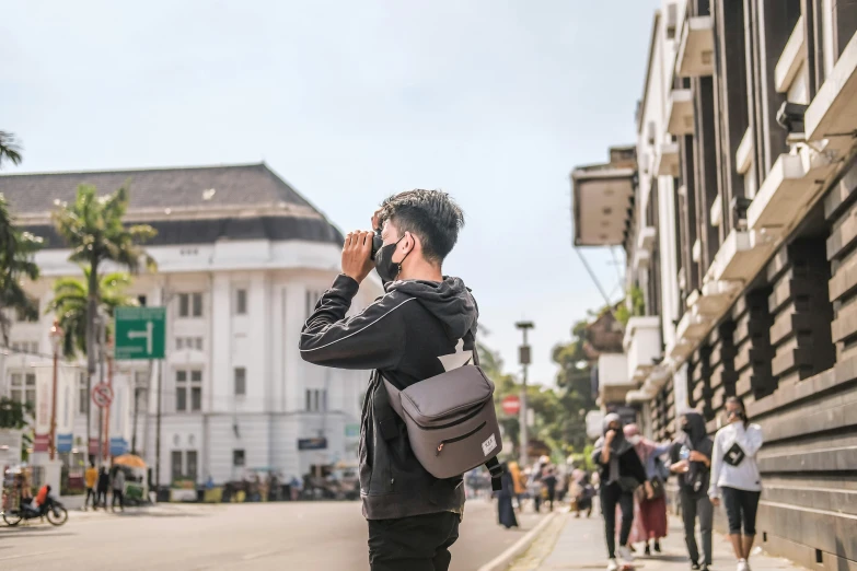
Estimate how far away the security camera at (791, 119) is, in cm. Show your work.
Endpoints: (791, 102), (791, 133)
Real size ≈ 25.8 cm
Apparent size = 133 − 102 = 31 px
Focal length ≈ 1230 px
Distance from the camera = focal length × real size ÷ apparent size = 1230 × 25.8 ÷ 31 = 1023.7 cm
